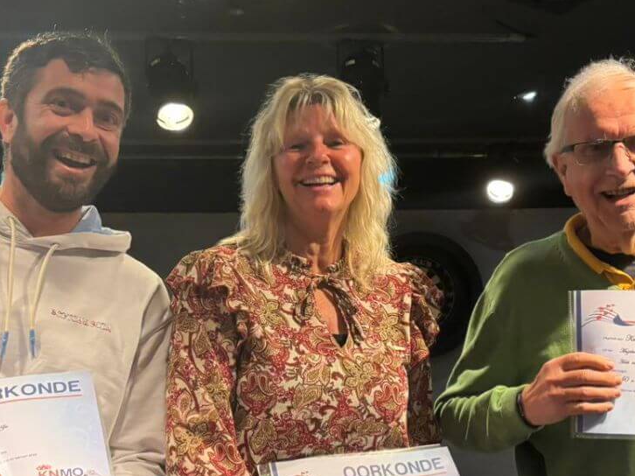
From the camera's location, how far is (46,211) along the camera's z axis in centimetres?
140

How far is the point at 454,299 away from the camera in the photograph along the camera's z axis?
557 cm

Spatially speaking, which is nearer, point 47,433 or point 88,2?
point 47,433

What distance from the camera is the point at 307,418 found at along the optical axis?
1300mm

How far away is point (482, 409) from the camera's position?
4.40 feet

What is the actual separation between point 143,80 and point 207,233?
1.57 metres

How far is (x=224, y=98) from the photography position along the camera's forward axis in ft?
14.3

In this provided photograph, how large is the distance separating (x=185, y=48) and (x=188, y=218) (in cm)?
196

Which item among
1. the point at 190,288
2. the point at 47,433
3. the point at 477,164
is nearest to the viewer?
the point at 47,433

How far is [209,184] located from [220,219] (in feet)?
1.59

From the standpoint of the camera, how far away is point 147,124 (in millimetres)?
4643

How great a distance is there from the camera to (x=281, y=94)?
1489mm

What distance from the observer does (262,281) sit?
1.38 meters

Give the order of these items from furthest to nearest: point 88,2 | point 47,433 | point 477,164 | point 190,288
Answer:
point 477,164, point 88,2, point 190,288, point 47,433

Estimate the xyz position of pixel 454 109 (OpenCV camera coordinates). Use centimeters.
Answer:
(73, -67, 461)

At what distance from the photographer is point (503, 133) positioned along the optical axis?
16.4 ft

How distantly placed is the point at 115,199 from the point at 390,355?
159 inches

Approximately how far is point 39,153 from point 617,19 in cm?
285

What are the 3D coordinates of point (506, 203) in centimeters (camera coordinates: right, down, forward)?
(123, -22, 559)

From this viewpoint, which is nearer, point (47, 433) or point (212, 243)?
point (47, 433)

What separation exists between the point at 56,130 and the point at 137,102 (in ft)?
10.1

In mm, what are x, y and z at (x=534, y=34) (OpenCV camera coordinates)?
(915, -852, 3688)

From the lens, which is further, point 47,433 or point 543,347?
point 543,347
